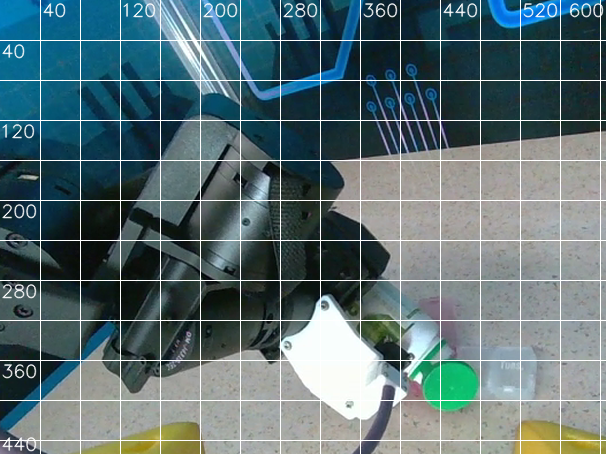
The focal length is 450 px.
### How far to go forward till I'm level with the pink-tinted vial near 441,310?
303 millimetres

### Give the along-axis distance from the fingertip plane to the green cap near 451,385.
175 millimetres

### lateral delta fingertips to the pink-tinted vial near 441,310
84 millimetres to the right

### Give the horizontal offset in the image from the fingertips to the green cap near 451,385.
66 millimetres to the right

